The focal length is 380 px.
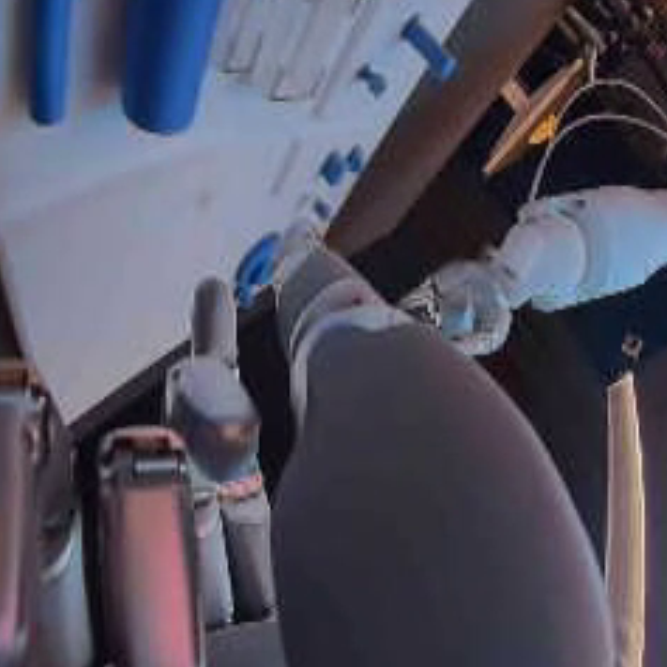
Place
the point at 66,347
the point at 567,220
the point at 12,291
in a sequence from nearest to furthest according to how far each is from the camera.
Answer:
the point at 12,291 → the point at 66,347 → the point at 567,220

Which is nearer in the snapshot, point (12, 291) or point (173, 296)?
point (12, 291)

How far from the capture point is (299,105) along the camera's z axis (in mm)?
254

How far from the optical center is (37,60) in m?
0.09

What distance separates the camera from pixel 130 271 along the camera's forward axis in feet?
0.76

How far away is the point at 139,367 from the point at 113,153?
232mm

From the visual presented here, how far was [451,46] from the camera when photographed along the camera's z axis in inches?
14.44

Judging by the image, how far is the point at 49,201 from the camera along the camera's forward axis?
0.466 feet

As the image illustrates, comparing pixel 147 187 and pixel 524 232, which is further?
pixel 524 232

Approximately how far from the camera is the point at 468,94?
0.54 meters

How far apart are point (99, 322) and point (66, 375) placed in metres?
0.05

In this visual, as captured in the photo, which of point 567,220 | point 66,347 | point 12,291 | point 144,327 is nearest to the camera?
point 12,291

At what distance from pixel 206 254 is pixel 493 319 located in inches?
12.57

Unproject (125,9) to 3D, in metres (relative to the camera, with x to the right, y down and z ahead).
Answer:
(-0.076, -0.103, 0.114)

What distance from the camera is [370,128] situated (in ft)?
1.21

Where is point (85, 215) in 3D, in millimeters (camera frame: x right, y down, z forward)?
(-126, -53, 168)

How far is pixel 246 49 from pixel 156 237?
0.12 metres

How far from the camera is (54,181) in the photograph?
0.455 ft

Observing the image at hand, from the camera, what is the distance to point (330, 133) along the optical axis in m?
0.31

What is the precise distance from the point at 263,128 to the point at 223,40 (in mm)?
85

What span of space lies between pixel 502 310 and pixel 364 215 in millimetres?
291

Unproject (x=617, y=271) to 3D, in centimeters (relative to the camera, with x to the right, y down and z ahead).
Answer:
(35.5, -7.2, 40.4)

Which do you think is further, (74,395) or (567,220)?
(567,220)
